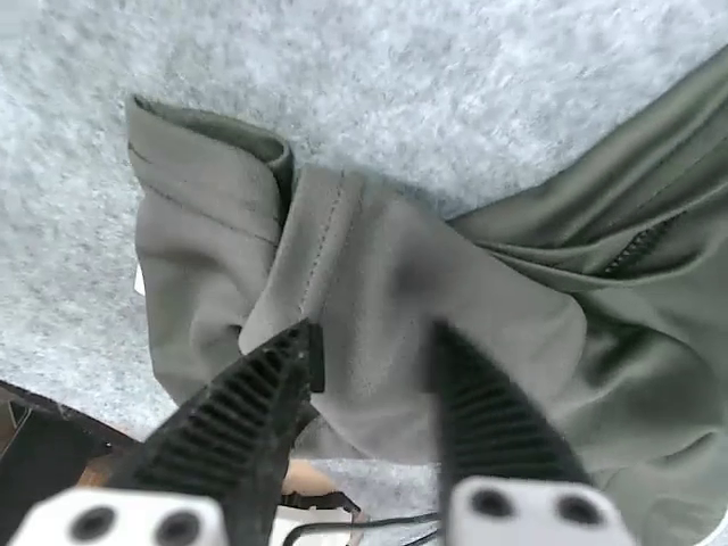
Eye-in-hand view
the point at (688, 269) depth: 13.7 cm.
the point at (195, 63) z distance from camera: 12.9 cm.
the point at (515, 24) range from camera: 11.9 cm.
